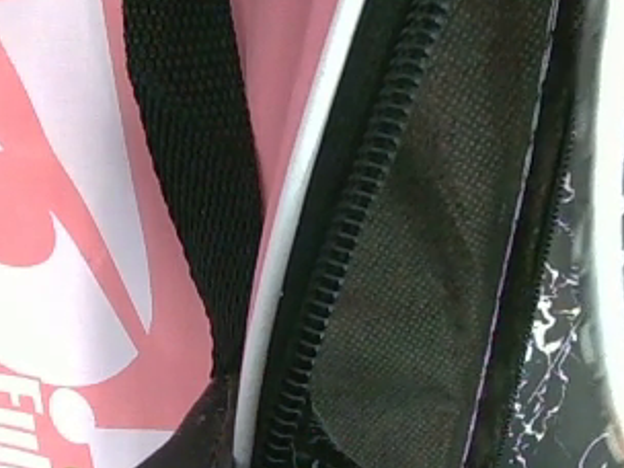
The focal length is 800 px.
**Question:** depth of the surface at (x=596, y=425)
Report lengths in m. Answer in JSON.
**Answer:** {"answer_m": 0.294}

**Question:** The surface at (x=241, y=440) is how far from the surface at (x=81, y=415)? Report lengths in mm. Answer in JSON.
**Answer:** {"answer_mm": 123}

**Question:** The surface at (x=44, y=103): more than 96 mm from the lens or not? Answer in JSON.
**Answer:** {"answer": true}

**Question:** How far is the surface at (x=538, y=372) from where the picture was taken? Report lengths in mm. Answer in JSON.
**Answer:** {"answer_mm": 281}

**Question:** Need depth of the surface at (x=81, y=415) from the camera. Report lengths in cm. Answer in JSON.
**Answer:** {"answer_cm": 21.0}

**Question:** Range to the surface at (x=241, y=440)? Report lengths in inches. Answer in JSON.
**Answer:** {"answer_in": 4.0}

